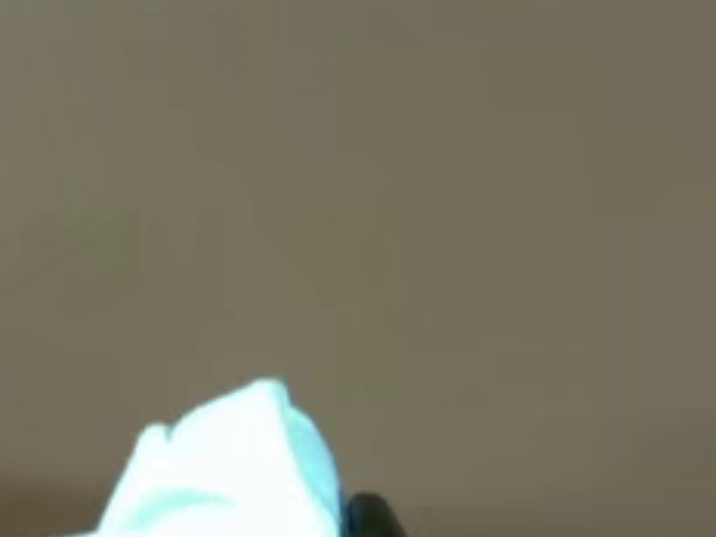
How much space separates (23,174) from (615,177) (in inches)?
6.00

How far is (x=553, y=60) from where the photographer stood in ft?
0.74

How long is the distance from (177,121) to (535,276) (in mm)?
98

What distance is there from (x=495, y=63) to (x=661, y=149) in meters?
0.04

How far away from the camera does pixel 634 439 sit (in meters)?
0.28

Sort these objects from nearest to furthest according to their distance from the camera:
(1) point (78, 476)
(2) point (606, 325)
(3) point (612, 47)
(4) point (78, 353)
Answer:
(3) point (612, 47), (2) point (606, 325), (4) point (78, 353), (1) point (78, 476)

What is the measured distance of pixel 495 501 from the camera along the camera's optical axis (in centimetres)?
30.8

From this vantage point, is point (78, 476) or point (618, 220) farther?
point (78, 476)

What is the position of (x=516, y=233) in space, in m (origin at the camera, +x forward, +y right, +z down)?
(0.251, 0.039, -0.009)

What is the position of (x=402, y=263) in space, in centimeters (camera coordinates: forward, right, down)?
(26.1, 1.1, -0.2)

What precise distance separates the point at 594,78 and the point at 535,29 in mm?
18

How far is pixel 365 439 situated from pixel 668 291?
99 millimetres

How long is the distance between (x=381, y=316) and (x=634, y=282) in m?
0.07

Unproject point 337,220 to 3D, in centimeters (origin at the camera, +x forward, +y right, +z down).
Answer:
(25.6, -0.5, -1.3)

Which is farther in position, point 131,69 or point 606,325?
point 606,325

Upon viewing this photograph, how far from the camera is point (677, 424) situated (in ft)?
0.91

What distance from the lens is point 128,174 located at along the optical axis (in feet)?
0.85

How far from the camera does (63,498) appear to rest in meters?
0.34

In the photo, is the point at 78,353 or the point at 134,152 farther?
the point at 78,353

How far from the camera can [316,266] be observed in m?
0.27

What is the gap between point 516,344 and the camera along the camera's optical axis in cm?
27.0

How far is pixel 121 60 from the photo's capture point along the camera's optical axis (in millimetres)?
239

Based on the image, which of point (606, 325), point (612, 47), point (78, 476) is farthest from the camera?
point (78, 476)
